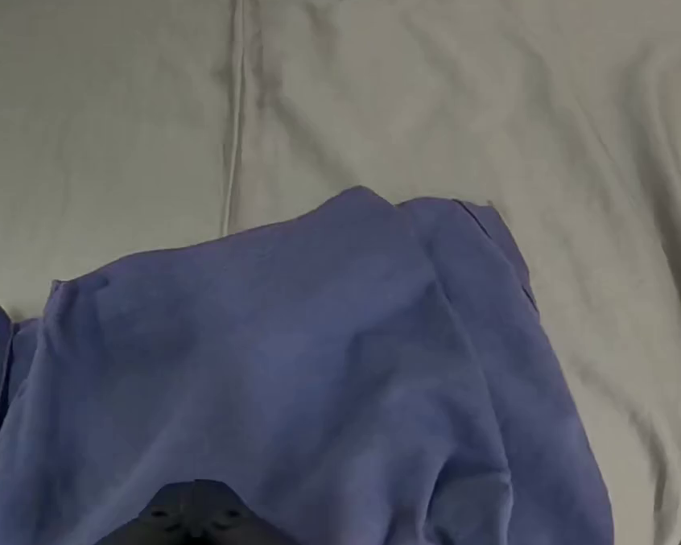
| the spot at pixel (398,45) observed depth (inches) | 12 |
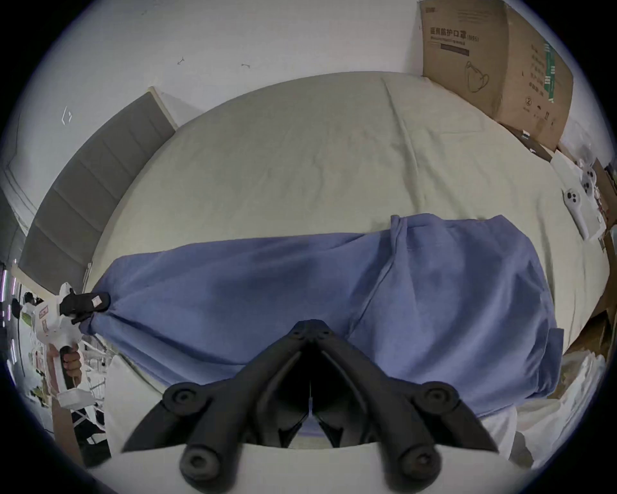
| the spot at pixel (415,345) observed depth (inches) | 4 |
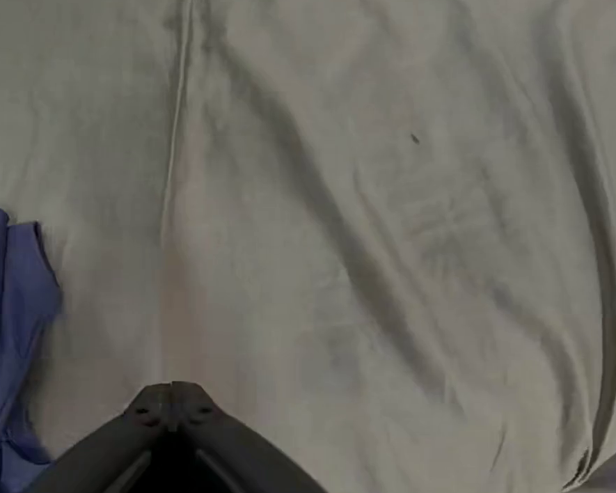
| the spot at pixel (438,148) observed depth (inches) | 8 |
